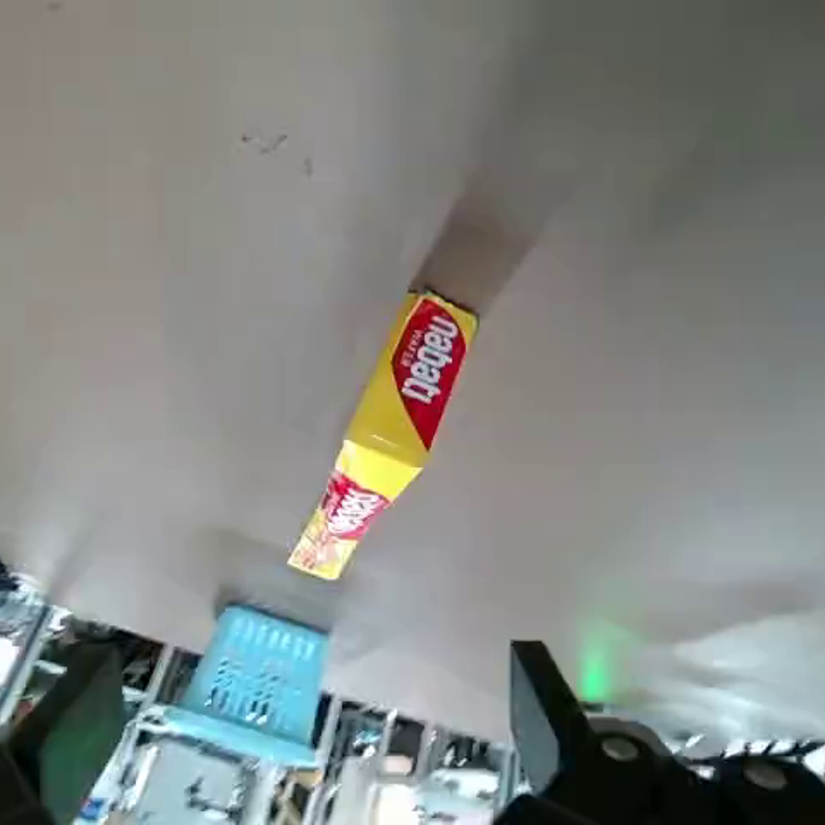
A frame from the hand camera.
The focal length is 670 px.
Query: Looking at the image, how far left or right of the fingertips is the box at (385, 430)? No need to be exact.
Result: 2 centimeters to the right
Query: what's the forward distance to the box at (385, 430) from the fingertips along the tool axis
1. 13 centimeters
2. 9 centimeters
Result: 1.
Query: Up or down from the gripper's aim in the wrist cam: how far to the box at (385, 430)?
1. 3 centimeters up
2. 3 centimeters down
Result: 1.
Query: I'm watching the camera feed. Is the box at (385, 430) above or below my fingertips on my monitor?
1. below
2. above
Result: 2.
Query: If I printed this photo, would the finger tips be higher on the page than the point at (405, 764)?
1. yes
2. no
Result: 1.
